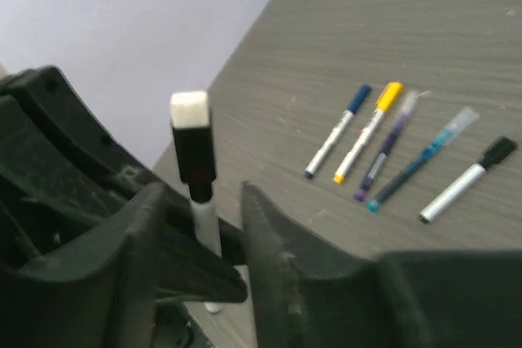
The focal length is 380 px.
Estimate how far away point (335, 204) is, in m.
0.435
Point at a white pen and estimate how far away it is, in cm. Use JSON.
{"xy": [392, 90], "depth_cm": 45.0}
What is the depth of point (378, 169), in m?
0.417
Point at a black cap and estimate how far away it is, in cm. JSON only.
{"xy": [503, 146], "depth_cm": 33.4}
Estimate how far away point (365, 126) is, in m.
0.463
